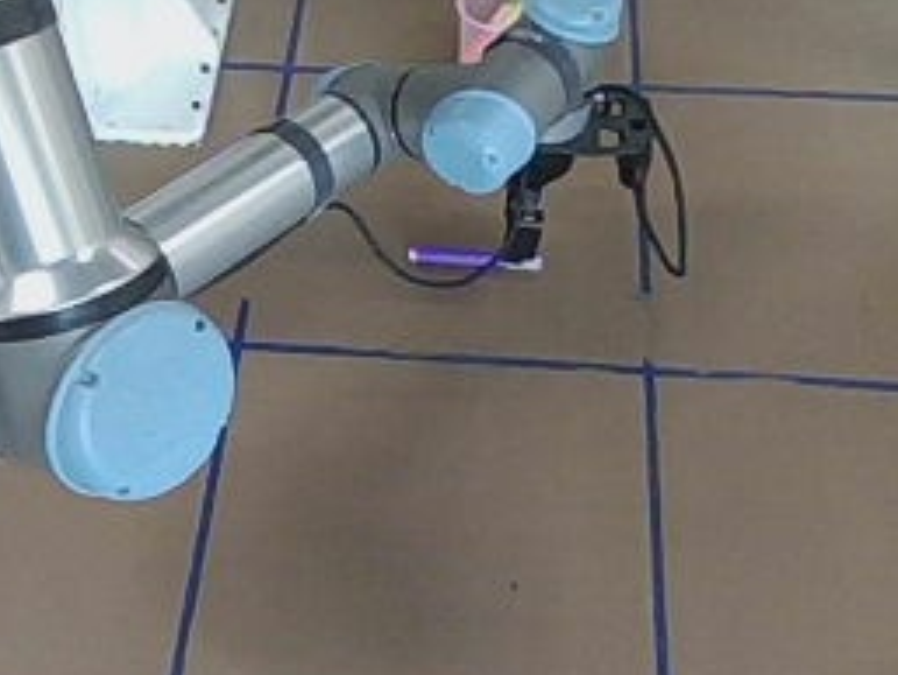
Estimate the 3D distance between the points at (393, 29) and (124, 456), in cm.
94.1
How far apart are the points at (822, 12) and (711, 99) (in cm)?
21.7
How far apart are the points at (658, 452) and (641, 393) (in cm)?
6.5
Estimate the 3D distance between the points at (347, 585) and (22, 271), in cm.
49.9
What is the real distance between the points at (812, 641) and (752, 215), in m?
0.483
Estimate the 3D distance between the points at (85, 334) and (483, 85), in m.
0.398
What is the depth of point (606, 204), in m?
1.358
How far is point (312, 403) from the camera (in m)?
1.219
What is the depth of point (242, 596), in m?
1.100
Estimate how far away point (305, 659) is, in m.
1.069
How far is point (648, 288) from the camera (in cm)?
129.6
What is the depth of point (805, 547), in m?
1.130
